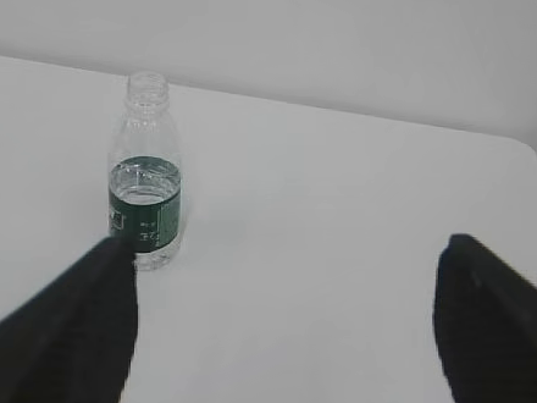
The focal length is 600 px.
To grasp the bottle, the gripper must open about 2.1 in.
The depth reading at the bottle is 18.0 in.
